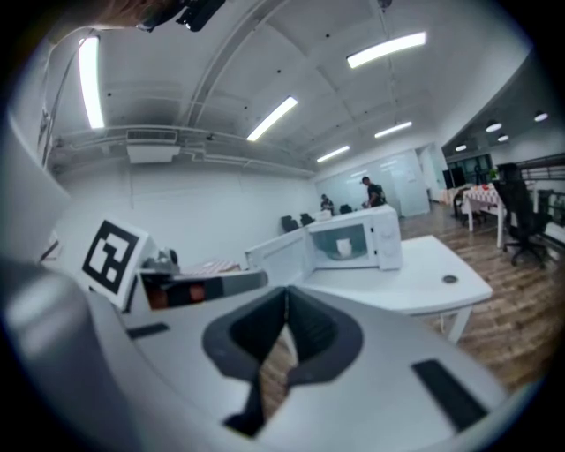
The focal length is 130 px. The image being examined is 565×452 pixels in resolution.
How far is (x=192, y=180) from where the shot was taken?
267.2 cm

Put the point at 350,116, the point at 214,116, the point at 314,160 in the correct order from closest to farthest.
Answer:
1. the point at 214,116
2. the point at 350,116
3. the point at 314,160

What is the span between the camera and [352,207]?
5133 millimetres

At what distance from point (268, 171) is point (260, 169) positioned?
13.30 inches

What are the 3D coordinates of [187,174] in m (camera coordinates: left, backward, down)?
(2.316, -2.615, -1.126)

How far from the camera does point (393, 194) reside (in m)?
3.990

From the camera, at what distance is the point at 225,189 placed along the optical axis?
3.232 meters

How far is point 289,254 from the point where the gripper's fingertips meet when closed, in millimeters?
476

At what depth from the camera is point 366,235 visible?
0.520 meters

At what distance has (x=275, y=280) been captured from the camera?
0.493 metres

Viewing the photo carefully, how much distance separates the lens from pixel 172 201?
230.4cm

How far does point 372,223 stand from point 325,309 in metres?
0.549

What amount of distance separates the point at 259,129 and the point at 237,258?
9.325ft

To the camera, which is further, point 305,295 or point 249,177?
point 249,177

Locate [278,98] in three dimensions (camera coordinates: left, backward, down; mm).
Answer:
(167, -2340, -2775)

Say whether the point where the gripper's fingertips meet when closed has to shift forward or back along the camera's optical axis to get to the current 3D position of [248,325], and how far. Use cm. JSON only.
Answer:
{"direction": "back", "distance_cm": 4.5}

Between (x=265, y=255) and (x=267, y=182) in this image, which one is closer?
(x=265, y=255)

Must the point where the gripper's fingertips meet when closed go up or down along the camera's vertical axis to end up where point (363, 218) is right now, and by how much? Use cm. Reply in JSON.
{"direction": "up", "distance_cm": 6.8}

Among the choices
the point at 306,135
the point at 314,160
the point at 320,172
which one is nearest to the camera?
the point at 306,135

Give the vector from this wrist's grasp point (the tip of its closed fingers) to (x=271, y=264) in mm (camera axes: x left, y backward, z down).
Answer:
(48, -387, 109)

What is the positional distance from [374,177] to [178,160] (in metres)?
6.257

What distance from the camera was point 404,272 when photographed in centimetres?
40.5

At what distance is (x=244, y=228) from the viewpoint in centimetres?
335.3

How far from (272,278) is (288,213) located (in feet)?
13.673

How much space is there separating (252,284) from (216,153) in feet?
11.964

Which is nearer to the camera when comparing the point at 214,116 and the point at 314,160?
the point at 214,116

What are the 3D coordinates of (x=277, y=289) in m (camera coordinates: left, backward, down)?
(0.007, -0.097, 0.053)
